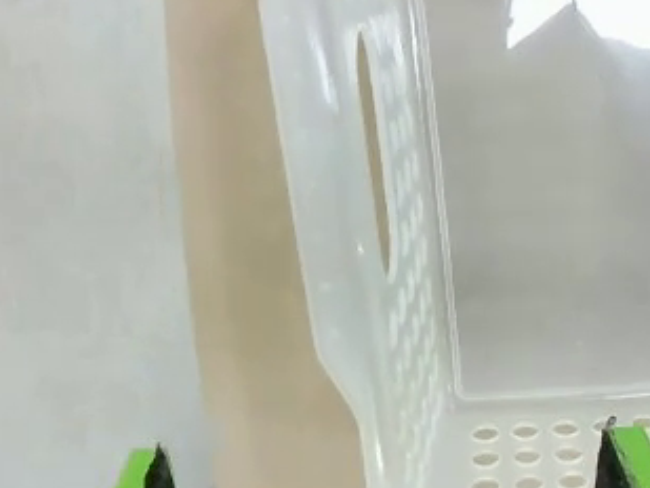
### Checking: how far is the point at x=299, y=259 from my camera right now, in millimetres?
Looks like 224 millimetres.

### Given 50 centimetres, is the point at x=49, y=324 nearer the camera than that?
No.

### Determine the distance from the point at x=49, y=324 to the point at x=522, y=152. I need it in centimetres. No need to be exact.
About 110 centimetres, straight-line.

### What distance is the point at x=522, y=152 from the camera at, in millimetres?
223 millimetres.

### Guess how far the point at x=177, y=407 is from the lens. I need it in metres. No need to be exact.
Roughly 1.20 metres from the viewpoint.

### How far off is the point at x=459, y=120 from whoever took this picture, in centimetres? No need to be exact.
It's about 22 centimetres away.

